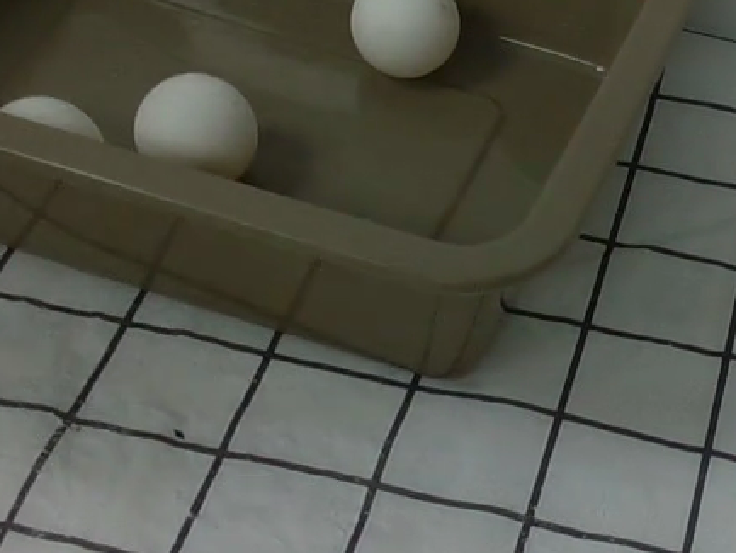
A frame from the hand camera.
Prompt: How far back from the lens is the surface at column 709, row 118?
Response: 0.58 m

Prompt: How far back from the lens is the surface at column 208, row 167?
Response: 0.54 m

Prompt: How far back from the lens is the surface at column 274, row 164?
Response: 0.56 m

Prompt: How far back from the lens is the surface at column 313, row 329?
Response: 0.50 m

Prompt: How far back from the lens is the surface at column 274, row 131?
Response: 0.58 m

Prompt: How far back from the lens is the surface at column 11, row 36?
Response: 0.61 m

